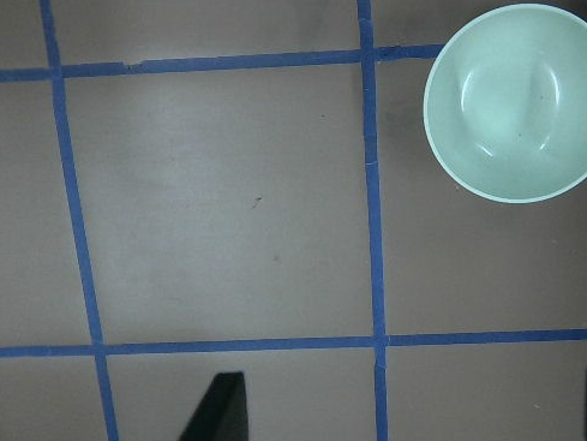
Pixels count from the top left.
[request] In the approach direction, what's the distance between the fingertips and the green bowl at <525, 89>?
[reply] 0.279 m
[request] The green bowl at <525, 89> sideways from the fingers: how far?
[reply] 0.103 m to the right
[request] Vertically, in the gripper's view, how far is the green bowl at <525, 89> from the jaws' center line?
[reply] 0.100 m up
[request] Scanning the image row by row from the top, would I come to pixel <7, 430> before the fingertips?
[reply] no
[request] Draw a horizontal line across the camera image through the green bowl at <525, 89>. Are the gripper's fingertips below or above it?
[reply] below
